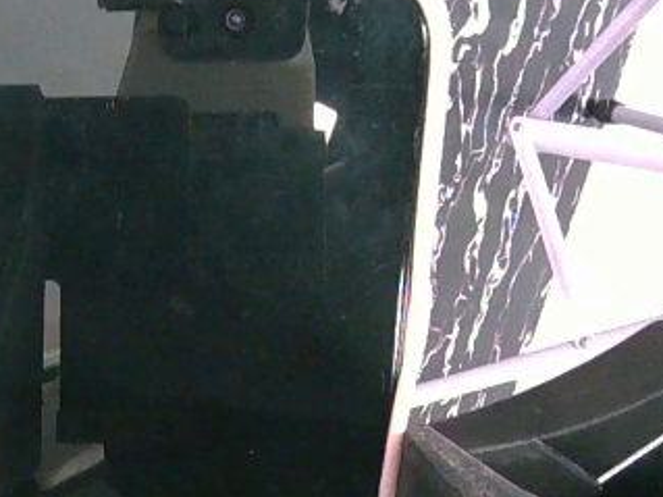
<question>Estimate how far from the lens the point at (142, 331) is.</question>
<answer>13 centimetres from the camera.</answer>
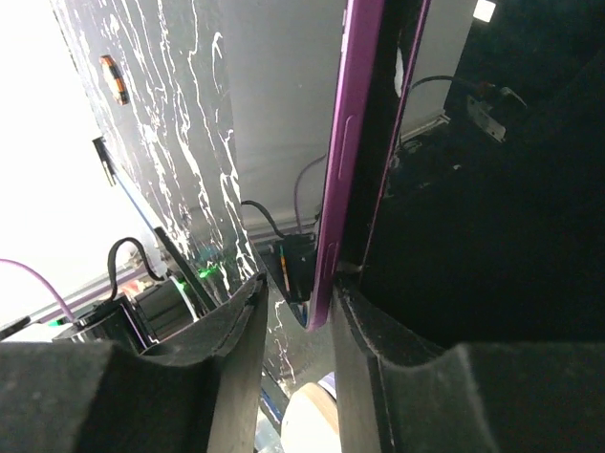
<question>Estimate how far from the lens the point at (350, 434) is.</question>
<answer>9 centimetres from the camera.</answer>
